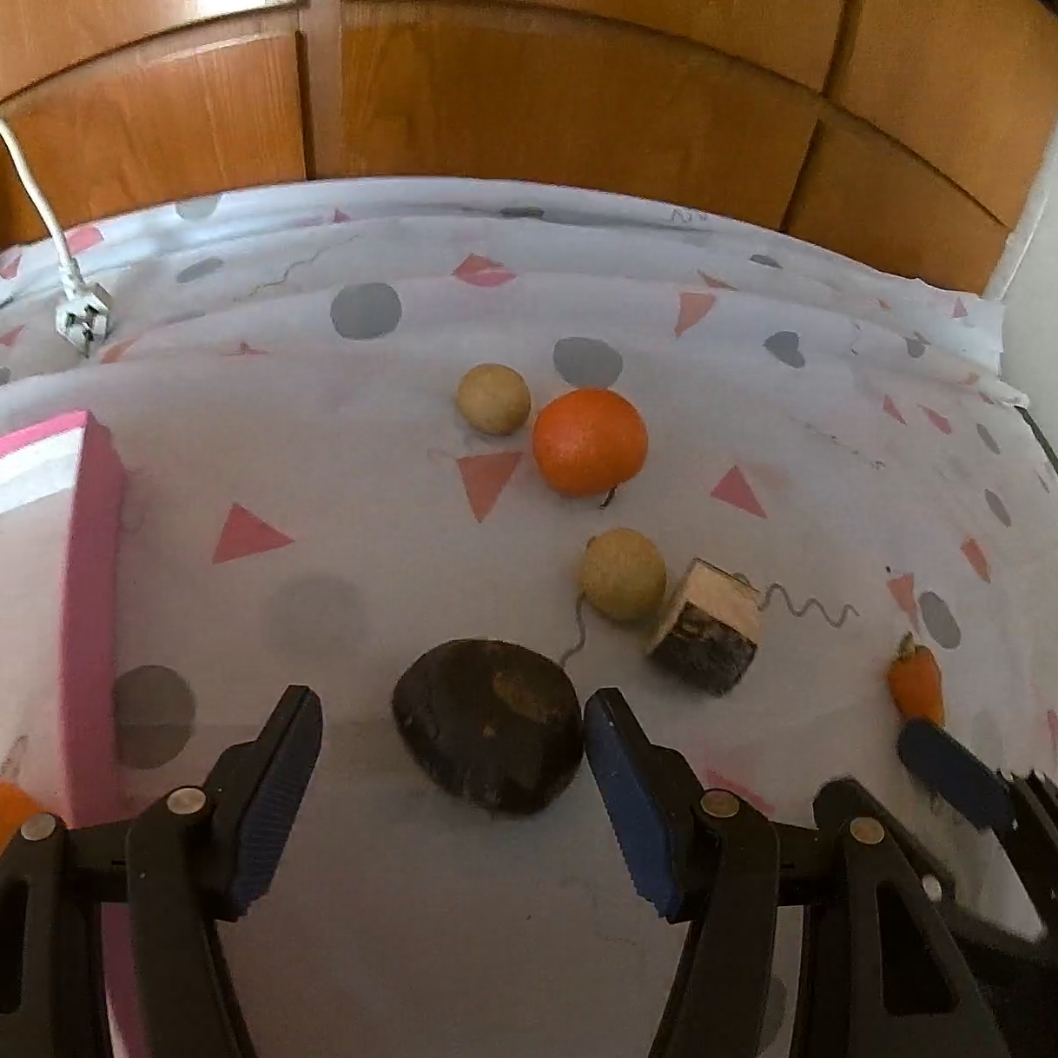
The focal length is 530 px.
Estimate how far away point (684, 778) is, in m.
0.08
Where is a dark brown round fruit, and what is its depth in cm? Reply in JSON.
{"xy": [486, 715], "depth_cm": 10.7}
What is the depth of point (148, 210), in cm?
25.4
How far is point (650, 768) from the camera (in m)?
0.08
